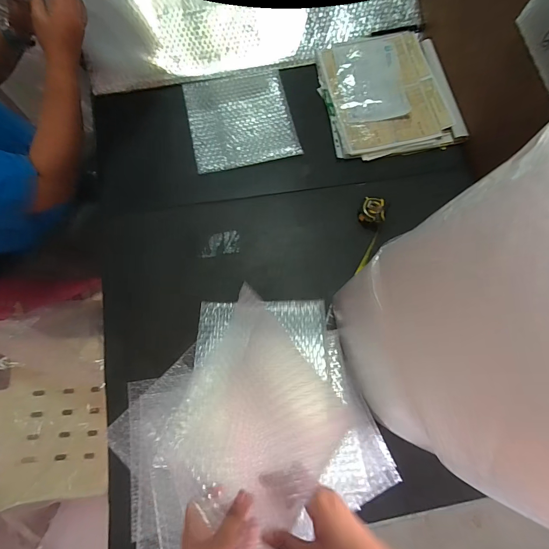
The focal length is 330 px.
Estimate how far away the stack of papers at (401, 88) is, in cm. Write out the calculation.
Endpoints: (328, 116), (449, 86)
Real span ≈ 28.9 cm
Span in the image = √((449 − 328)² + (116 − 86)²) = 125 px
Depth = focal length × real span ÷ span in the image = 330 × 28.9 ÷ 125 = 76.3 cm
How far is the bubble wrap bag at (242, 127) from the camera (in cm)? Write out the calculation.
Endpoints: (190, 132), (290, 112)
Real span ≈ 23.5 cm
Span in the image = √((290 − 190)² + (132 − 112)²) = 102 px
Depth = focal length × real span ÷ span in the image = 330 × 23.5 ÷ 102 = 76.0 cm
